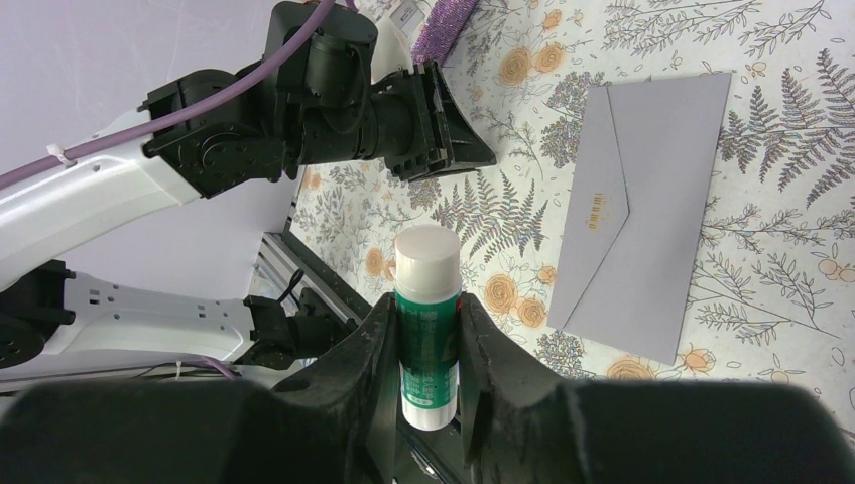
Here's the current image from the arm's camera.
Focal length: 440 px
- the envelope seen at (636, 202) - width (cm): 11.0
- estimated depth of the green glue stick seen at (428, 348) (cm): 12.8
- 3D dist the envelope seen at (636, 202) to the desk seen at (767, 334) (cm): 12.9
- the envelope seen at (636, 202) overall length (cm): 22.1
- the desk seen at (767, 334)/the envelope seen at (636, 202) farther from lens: envelope
